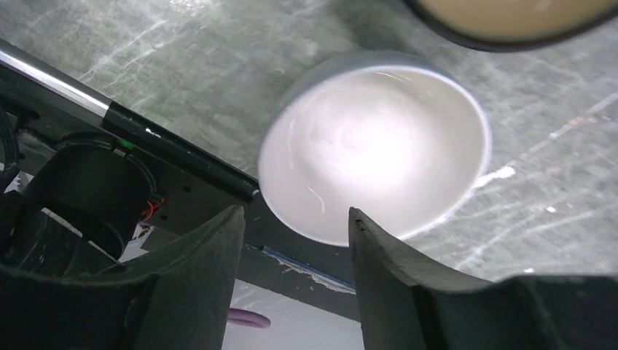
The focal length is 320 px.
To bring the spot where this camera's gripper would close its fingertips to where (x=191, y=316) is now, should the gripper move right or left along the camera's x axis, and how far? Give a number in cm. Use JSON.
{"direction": "left", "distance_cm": 2.5}

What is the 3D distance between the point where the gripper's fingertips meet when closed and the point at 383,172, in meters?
0.090

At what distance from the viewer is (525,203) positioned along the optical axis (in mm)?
280

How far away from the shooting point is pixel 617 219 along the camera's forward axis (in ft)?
0.988

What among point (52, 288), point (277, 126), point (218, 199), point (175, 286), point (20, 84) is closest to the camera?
point (52, 288)

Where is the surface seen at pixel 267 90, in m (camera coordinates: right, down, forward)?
(-0.026, -0.055, 0.199)

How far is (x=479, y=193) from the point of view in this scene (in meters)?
0.268

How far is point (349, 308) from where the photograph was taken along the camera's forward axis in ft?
1.258

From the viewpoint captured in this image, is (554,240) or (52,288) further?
(554,240)

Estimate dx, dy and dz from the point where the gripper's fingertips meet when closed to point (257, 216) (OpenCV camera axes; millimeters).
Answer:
(-37, 16, 123)

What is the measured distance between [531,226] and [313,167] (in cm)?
23.7

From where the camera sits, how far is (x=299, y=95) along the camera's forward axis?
0.132 m

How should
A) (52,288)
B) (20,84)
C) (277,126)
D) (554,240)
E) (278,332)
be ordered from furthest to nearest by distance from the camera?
(278,332) > (554,240) > (20,84) > (277,126) > (52,288)

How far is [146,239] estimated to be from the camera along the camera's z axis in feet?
0.926

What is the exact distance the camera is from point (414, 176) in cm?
19.6

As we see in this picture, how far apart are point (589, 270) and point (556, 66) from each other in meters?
0.296

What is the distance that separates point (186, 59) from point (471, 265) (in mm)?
340

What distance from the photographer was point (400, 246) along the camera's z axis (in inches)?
3.81

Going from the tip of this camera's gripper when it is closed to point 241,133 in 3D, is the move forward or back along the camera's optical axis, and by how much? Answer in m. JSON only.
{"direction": "forward", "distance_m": 0.070}

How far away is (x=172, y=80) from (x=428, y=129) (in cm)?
15.9

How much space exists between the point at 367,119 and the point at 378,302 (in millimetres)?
142

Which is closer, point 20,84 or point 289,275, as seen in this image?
point 20,84

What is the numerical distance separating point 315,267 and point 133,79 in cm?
23.7

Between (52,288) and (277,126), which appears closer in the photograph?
(52,288)

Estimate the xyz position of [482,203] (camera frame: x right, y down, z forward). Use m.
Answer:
(0.155, 0.024, 0.278)

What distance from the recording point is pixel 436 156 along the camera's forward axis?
184 millimetres

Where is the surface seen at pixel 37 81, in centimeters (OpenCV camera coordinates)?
(-16.2, -5.7, 18.6)
